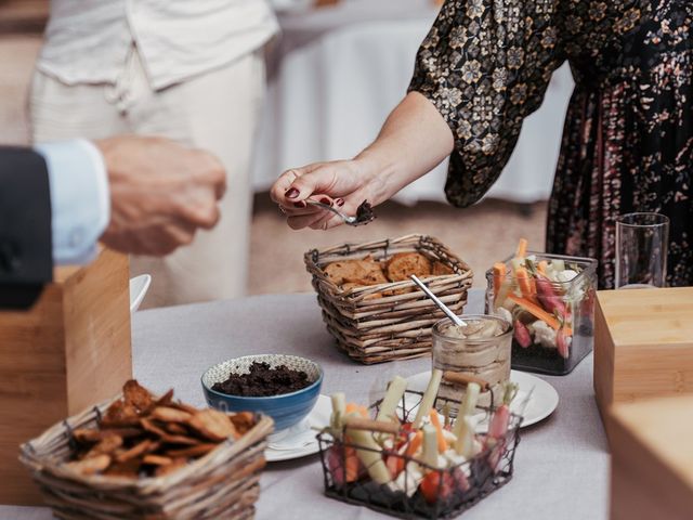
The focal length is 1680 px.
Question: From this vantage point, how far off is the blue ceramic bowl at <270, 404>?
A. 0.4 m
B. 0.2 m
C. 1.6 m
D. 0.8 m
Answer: C. 1.6 m

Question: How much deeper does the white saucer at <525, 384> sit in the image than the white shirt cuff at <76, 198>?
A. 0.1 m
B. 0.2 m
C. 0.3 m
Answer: C. 0.3 m

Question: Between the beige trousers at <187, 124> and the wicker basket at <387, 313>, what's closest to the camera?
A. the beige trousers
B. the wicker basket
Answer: B. the wicker basket

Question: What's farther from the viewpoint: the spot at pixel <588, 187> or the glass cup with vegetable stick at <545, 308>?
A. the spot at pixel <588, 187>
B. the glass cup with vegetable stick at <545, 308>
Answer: A. the spot at pixel <588, 187>

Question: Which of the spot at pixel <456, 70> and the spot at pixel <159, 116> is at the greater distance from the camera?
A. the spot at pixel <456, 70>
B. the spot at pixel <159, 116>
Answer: B. the spot at pixel <159, 116>

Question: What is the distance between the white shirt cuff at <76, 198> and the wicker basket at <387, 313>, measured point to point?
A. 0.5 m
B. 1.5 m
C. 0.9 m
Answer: A. 0.5 m

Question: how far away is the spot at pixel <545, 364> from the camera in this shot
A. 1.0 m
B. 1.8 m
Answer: B. 1.8 m

